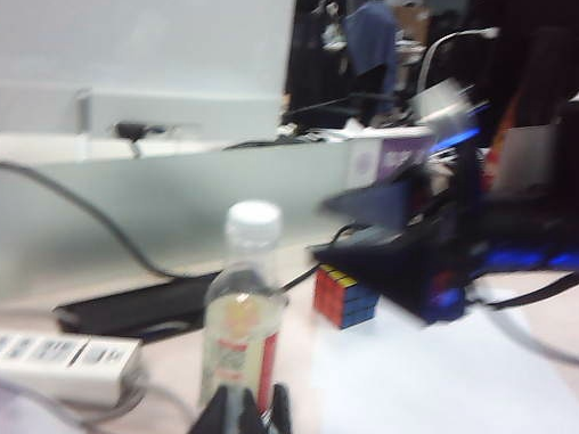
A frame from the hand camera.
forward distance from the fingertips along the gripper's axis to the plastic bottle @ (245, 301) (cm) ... 23.8
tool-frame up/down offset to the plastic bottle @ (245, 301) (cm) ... down by 18.6
